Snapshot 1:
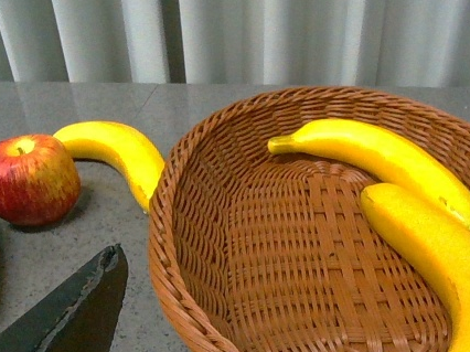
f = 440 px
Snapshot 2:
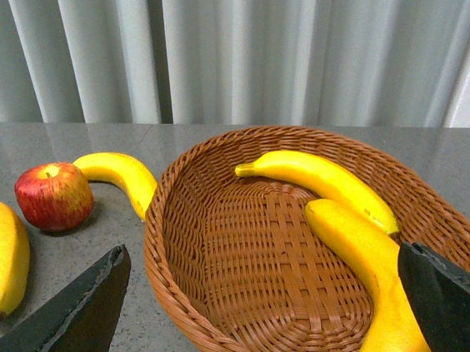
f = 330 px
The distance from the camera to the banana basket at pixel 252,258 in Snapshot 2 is thirty-one centimetres.
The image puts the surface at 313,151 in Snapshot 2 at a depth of forty-three centimetres.
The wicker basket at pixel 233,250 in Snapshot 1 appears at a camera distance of thirty-two centimetres.
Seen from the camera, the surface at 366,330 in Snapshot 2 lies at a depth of twenty-four centimetres.
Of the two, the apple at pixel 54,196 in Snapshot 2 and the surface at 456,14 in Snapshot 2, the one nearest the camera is the apple at pixel 54,196 in Snapshot 2.
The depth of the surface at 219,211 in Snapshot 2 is thirty-seven centimetres.
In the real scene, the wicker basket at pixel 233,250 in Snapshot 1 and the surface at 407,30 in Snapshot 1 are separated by forty-seven centimetres, point to point.
